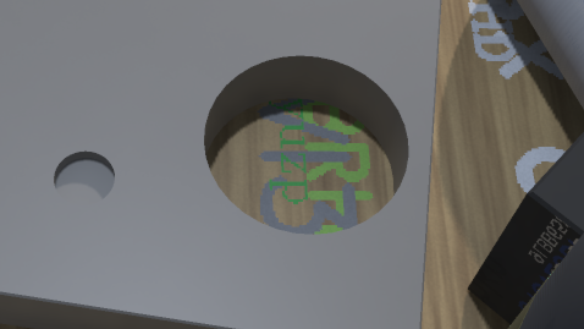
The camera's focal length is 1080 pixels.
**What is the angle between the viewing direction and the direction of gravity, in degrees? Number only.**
29

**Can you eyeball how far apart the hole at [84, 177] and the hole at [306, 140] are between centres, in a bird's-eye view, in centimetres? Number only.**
5.6

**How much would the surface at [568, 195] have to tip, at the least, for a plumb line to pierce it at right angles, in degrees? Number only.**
0

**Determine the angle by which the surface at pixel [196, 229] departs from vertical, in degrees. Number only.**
90

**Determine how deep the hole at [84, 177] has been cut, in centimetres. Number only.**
0.3

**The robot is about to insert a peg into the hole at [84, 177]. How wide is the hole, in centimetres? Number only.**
1.5

